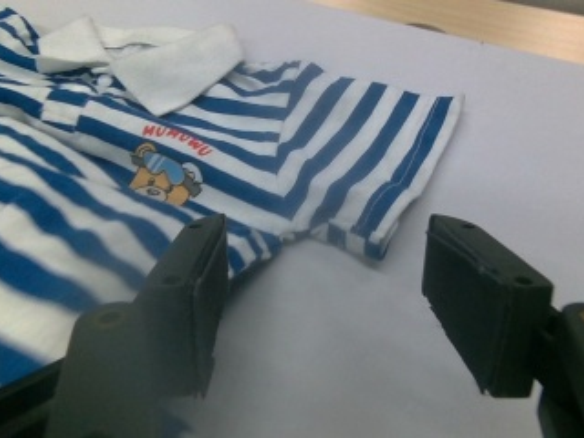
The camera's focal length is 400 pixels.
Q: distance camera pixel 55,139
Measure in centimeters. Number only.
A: 21
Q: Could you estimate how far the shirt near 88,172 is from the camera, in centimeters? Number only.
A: 20
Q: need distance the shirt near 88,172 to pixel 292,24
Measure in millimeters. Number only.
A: 171
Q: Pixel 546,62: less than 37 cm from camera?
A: Yes
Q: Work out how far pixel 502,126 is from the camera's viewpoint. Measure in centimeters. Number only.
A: 21
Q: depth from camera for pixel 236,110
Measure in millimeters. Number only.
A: 226
